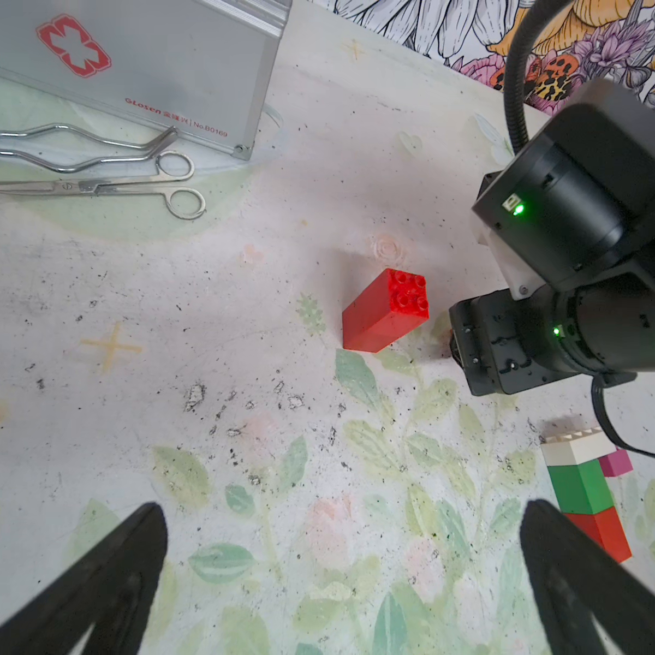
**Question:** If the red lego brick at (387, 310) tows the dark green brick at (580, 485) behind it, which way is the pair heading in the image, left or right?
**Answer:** left

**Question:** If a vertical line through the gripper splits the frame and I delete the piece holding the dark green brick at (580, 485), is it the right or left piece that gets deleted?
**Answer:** right

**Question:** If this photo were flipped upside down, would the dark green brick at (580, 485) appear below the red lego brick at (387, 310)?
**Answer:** no

